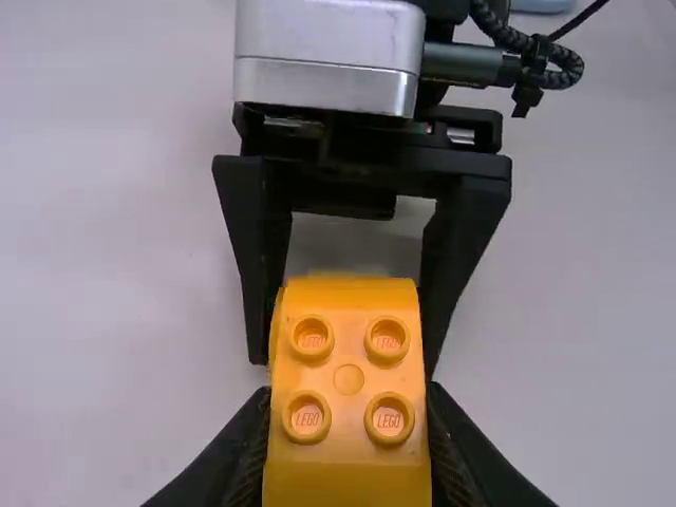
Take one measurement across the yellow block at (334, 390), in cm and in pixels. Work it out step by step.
Actual size ≈ 3.2 cm
Edges: (271, 390), (425, 390)
Apparent size = 425 − 271 = 154 px
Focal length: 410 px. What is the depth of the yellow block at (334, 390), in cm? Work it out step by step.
Distance = focal length × actual size / apparent size = 410 × 3.2 / 154 = 8.5 cm
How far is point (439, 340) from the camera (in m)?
0.154
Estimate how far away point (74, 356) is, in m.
0.179
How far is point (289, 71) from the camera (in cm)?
9.3
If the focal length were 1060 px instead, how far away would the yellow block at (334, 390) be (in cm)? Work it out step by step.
Distance = focal length × actual size / apparent size = 1060 × 3.2 / 154 = 22.0 cm
